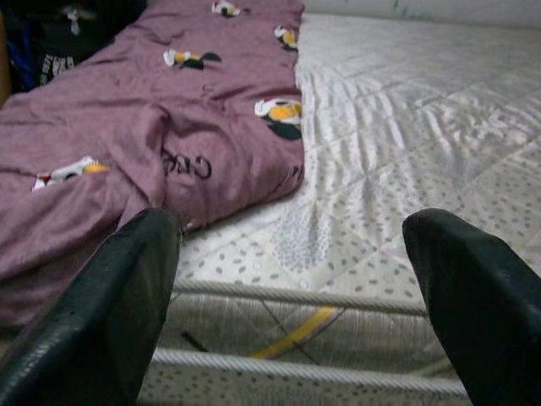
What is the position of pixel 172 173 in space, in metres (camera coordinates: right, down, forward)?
(-0.094, -0.026, 0.333)

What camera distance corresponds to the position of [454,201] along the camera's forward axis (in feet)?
1.452

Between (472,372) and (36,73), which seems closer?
(472,372)

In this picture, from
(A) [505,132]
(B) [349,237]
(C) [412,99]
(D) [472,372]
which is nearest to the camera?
(D) [472,372]

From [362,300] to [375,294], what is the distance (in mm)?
17

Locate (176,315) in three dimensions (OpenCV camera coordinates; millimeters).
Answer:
(-86, 106, 316)

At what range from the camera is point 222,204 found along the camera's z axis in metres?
0.369

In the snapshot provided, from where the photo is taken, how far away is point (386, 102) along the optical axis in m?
0.691

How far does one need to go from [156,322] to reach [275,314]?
24.5 cm

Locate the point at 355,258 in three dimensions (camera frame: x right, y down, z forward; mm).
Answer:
(88, 60, 359)

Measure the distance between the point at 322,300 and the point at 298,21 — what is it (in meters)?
1.110

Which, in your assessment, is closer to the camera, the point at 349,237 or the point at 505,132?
the point at 349,237

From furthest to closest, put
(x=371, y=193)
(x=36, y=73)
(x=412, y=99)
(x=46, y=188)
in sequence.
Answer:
1. (x=36, y=73)
2. (x=412, y=99)
3. (x=371, y=193)
4. (x=46, y=188)

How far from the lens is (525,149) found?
0.563m

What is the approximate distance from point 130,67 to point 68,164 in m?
0.405

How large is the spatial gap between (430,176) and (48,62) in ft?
3.974

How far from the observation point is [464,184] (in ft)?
1.559

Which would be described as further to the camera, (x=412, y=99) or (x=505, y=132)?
(x=412, y=99)

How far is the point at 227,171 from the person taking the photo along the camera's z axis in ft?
1.209

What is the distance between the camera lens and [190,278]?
1.071 feet

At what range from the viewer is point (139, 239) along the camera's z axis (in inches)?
2.88

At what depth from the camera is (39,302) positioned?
0.288 meters

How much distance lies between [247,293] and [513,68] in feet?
3.281
